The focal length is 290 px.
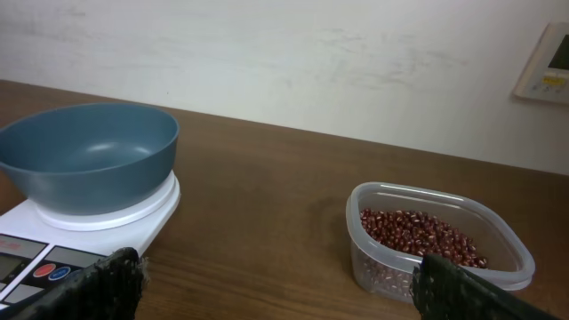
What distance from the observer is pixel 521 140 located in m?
0.56

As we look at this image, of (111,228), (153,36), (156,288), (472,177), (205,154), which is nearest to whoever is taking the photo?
(156,288)

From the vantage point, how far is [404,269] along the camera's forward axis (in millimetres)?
236

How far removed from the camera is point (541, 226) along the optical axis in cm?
42.1

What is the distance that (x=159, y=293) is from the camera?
26.4 centimetres

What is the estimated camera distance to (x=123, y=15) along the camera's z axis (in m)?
0.58

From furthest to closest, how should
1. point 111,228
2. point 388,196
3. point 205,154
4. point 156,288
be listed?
point 205,154 > point 388,196 > point 111,228 > point 156,288

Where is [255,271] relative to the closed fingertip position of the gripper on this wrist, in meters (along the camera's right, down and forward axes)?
(-0.027, 0.081, 0.202)

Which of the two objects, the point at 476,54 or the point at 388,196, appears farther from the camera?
the point at 476,54

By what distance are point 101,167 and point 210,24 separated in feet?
1.15

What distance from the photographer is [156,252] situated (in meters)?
0.30

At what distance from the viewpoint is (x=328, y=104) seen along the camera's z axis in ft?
1.95

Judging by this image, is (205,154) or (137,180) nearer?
(137,180)

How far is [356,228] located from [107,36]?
646 mm

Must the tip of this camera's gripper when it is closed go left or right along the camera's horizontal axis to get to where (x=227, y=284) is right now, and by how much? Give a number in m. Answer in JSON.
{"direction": "left", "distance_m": 0.053}

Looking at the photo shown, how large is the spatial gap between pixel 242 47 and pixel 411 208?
43.3 cm

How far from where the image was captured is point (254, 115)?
635 mm

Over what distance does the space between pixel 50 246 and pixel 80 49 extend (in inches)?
21.16

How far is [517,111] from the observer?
54.1cm

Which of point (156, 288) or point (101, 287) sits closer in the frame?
point (101, 287)

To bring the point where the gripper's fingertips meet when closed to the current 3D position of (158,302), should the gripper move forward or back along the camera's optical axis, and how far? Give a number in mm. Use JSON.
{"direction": "forward", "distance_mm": 162}

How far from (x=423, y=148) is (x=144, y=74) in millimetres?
624

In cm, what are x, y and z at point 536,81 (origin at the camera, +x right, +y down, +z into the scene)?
(44.7, -13.8, 50.2)

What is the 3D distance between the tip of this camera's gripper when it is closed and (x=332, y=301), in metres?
0.21

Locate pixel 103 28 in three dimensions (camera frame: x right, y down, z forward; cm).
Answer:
(-37.5, -27.5, 60.1)

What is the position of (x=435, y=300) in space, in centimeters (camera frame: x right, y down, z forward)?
(4.6, 4.2, 8.5)

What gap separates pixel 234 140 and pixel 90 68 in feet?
1.30
